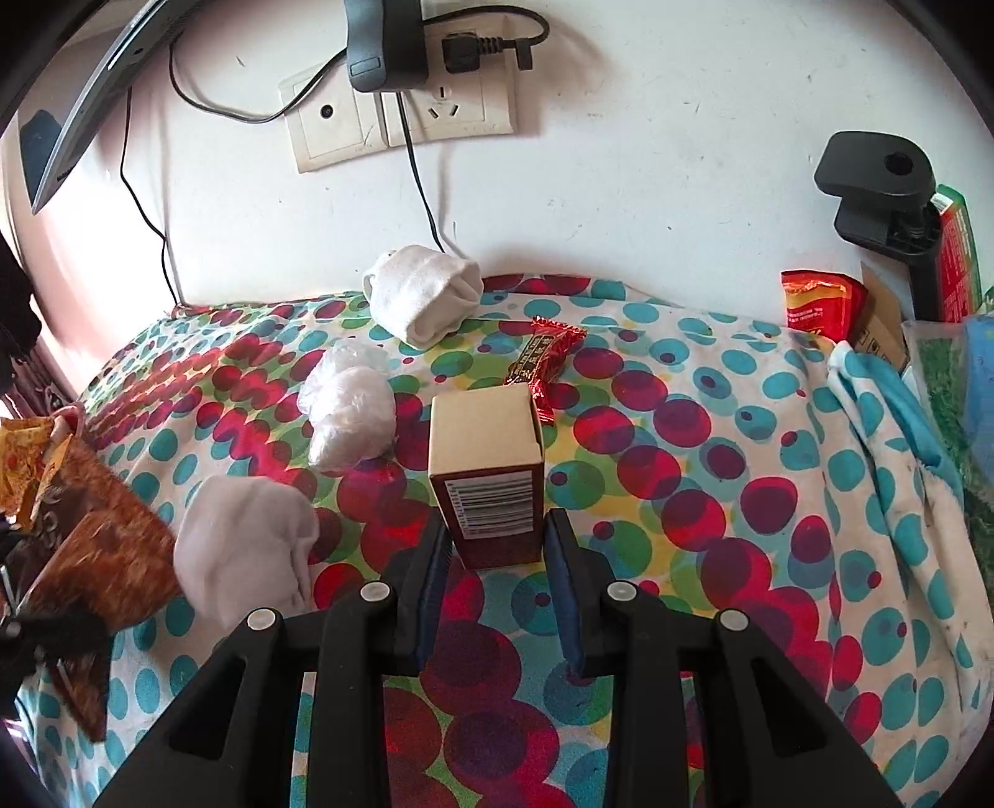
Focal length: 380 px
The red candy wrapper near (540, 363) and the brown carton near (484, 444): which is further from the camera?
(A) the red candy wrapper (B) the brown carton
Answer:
(A)
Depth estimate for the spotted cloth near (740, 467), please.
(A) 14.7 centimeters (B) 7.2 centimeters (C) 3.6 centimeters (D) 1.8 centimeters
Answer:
(A)
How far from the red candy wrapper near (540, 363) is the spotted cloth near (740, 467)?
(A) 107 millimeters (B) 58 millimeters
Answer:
(A)
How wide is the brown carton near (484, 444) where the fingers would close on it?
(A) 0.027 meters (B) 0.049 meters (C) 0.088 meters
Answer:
(A)
